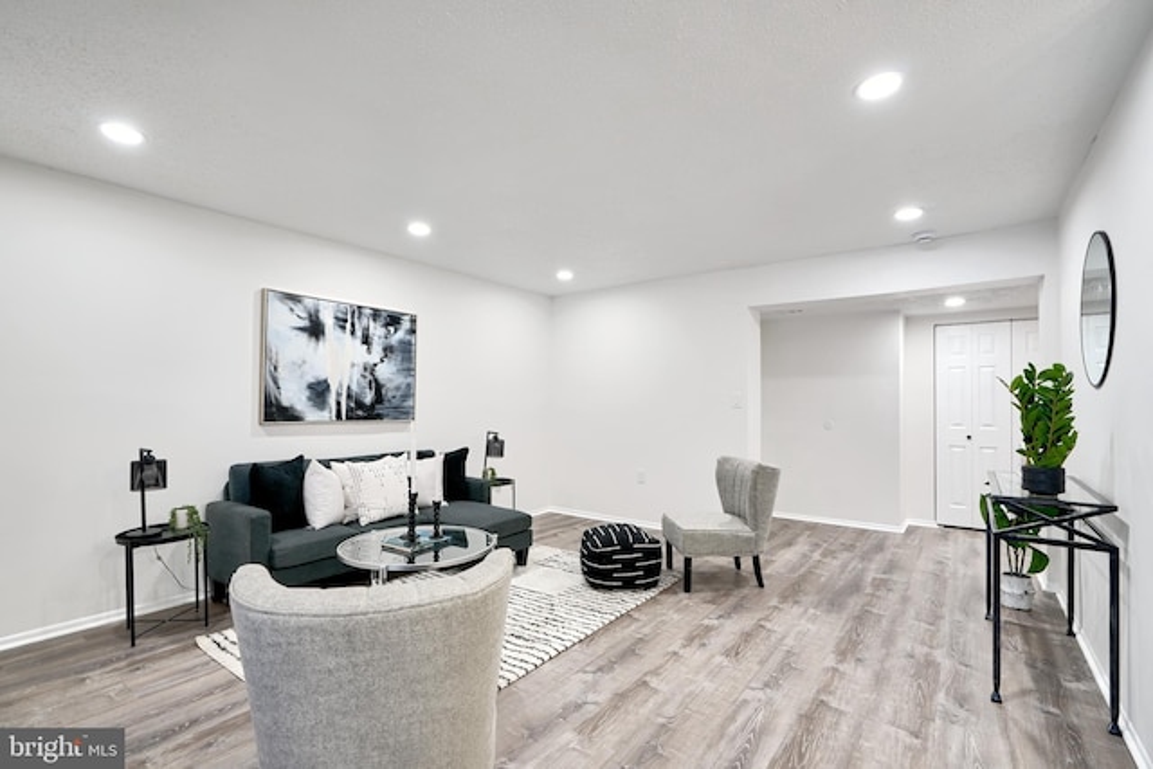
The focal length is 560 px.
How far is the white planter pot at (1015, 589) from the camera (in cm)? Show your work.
Endpoints: (1017, 573), (1017, 611)
Physical size ≈ 22.9 cm
Size in pixels = 611 - 573 = 38 px
Distance = focal length · physical size / size in pixels = 560 · 22.9 / 38 = 337.5 cm
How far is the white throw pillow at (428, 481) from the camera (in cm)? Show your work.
Endpoints: (428, 457), (429, 506)
Physical size ≈ 36.2 cm
Size in pixels = √((429 - 428)² + (506 - 457)²) = 49 px
Distance = focal length · physical size / size in pixels = 560 · 36.2 / 49 = 413.7 cm
